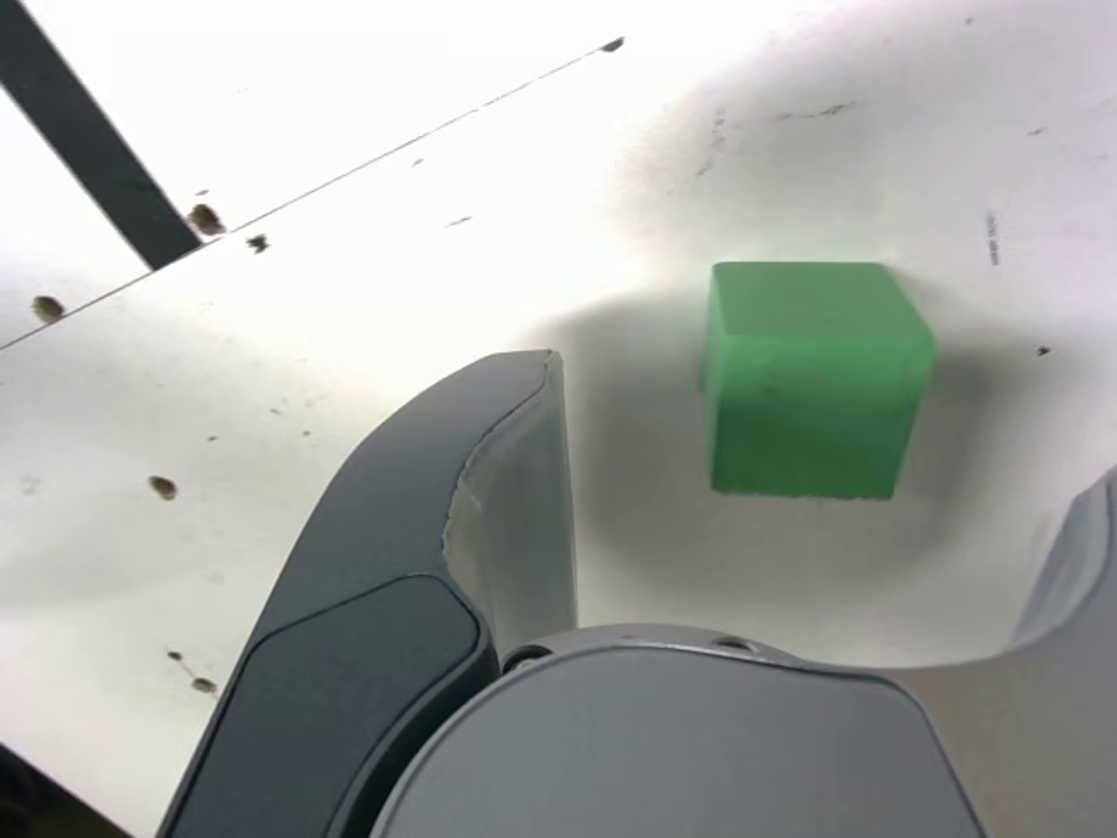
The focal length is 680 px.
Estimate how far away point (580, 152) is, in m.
0.154
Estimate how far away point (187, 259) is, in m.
0.183
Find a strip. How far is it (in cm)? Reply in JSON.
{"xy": [89, 133], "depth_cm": 16.7}
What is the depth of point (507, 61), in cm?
14.6
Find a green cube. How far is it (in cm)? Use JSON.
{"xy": [812, 376], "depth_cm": 13.3}
